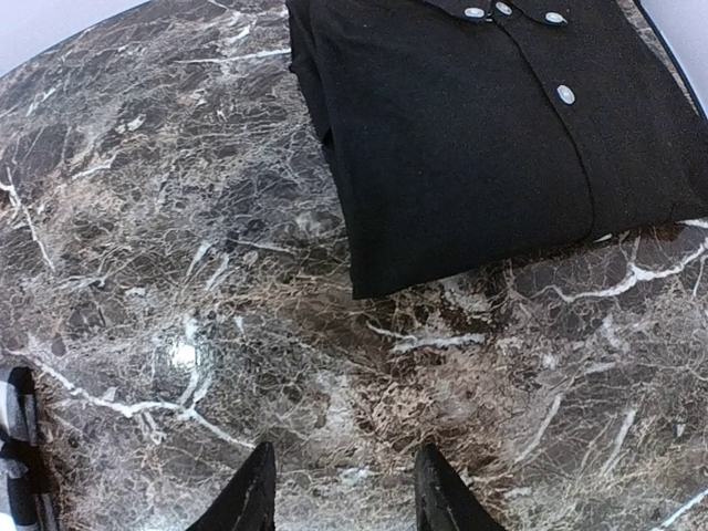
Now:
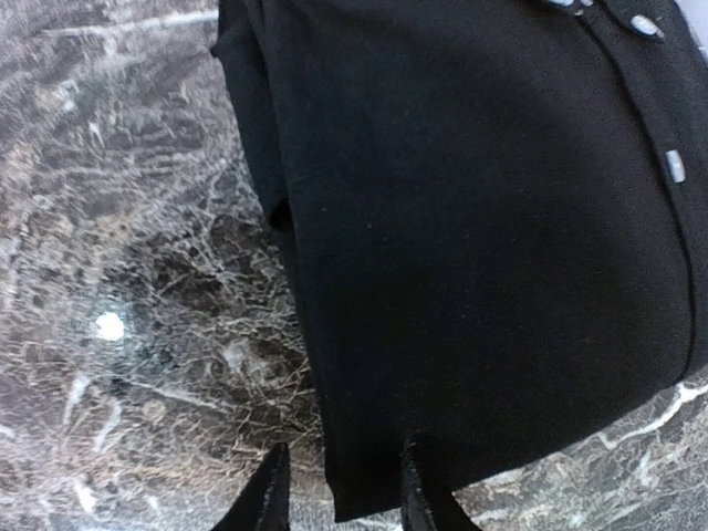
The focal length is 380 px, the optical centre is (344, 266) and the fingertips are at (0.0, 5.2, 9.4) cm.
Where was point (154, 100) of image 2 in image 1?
[256, 97]
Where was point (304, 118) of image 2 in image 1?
[336, 88]
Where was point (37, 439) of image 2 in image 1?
[162, 291]
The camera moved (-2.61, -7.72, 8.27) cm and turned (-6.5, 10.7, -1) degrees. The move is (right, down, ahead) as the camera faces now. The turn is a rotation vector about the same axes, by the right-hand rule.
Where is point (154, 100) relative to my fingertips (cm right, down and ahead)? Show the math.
In image 1: (256, 97)
Lens distortion: large, but it mostly cancels out here
Corrected for the turn = (256, 97) rotated by (6.5, -10.7, 1) degrees = (172, 26)
Parallax in y = 26 - 100 = -74 px
Pixels from centre = 26 - 266 = -240 px
Depth = (focal length * move down - pixels from centre * move ahead) / parallax = (380 * (-7.72) - (-240) * 8.27) / (-74) = (-2933.6 - (-1984.8)) / (-74) = -948.8 / (-74) = 12.8 cm
Right of the camera ~ -7.5 cm
Down from the camera ~ -6.6 cm
From the fingertips = (right, down, depth) - fingertips = (-7.5, -6.6, 12.8) - (0.0, 5.2, 9.4) = (-7.5, -11.8, 3.4) cm
Between the fingers? no
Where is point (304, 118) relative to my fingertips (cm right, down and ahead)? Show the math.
In image 1: (336, 88)
Lens distortion: too large to triangulate
Estimated depth ~ 10.4 cm
Right of the camera ~ -1.1 cm
Down from the camera ~ -4.3 cm
From the fingertips = (right, down, depth) - fingertips = (-1.1, -4.3, 10.4) - (0.0, 5.2, 9.4) = (-1.1, -9.5, 1.0) cm
Between the fingers? no
